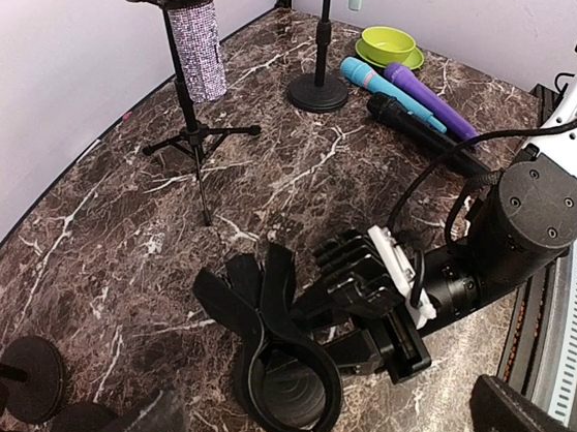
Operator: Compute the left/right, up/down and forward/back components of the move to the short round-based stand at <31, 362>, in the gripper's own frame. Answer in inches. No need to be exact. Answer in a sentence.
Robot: The fingertips will meet the short round-based stand at <31, 362> after a gripper-frame move of 14 in left, 8 in down and 6 in forward.
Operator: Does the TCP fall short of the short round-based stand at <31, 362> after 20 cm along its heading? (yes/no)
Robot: no
